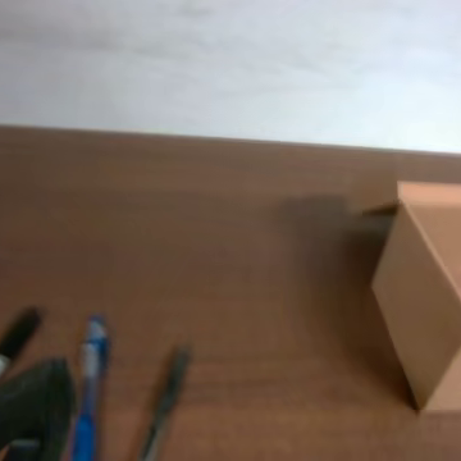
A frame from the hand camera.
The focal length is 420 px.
1. which way should the gripper go, right or left, to give the blue pen at <96, 343> more room?
Right
2. Which way should the gripper move sideways to get away from the grey pen at <179, 364>, left or right?
Right
